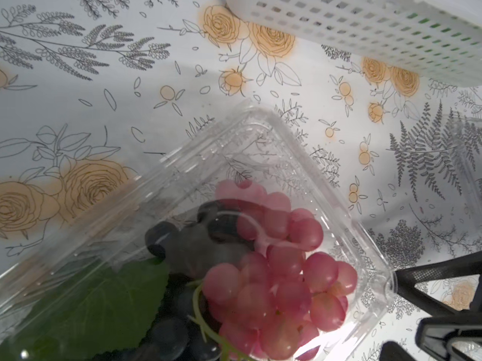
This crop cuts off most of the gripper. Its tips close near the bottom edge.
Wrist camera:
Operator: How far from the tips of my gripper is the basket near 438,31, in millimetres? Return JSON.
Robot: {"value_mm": 212}
